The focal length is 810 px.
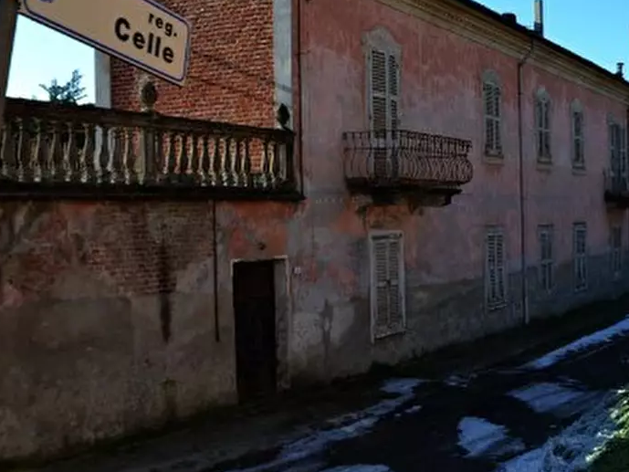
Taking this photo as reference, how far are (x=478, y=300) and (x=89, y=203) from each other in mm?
10885

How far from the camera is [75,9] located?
2521 millimetres

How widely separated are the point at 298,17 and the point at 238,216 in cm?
352

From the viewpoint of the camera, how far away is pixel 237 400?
1157cm

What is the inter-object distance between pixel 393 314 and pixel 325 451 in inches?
224

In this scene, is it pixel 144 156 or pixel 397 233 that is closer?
pixel 144 156

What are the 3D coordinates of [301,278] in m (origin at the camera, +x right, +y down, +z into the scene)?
(-0.20, 0.67, 12.74)

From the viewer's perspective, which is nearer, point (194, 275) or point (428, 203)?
point (194, 275)

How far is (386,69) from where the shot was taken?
1492cm

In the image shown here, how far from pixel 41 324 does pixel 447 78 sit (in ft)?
35.5

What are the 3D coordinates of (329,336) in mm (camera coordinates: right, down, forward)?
(241, 1644, 13260)

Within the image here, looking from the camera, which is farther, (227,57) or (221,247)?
(227,57)

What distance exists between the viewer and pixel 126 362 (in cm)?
990

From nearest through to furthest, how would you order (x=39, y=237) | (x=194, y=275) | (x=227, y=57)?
(x=39, y=237), (x=194, y=275), (x=227, y=57)

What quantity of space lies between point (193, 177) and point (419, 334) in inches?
265

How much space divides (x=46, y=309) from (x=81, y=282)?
55cm

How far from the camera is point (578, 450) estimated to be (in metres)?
8.80

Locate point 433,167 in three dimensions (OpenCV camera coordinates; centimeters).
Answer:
(225, -130, 1522)

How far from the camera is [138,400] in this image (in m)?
10.0

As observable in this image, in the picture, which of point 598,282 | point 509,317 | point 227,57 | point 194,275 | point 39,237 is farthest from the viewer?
point 598,282

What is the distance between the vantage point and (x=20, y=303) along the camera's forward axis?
28.9ft

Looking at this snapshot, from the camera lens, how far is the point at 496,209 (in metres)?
19.0

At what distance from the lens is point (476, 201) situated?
1808cm
